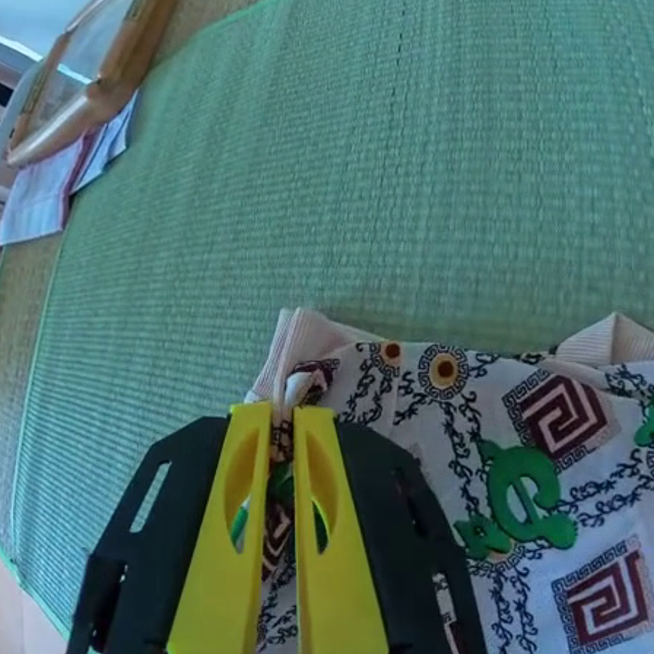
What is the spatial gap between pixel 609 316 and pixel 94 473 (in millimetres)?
546

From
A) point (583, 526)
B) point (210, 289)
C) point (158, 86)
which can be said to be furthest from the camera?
point (158, 86)

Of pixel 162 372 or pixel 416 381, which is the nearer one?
pixel 416 381

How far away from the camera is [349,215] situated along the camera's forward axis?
33.8 cm

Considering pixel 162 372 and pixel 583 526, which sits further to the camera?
pixel 162 372

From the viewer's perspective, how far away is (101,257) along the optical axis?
0.542m

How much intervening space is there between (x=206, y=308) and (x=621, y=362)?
351 mm

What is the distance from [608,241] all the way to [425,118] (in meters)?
0.172

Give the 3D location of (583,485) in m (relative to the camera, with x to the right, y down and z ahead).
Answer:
(0.151, 0.082, 0.201)

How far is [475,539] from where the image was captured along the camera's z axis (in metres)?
0.220

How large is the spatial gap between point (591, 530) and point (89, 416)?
54.2 cm

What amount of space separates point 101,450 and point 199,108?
0.464m

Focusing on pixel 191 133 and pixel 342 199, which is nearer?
pixel 342 199

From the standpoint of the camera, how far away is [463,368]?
0.252 metres

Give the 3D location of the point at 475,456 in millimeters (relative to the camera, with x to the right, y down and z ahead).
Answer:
(93, 75, 235)

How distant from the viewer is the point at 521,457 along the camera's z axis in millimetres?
222

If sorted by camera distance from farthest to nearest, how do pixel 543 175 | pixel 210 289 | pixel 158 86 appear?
pixel 158 86, pixel 210 289, pixel 543 175

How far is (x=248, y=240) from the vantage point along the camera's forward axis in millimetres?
396

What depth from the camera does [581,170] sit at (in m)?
0.253

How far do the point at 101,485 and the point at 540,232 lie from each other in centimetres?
51.6

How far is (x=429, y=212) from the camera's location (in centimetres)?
30.2

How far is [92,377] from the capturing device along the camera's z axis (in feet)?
1.583

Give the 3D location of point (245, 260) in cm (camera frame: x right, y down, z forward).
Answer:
(-7.6, -6.5, 39.0)
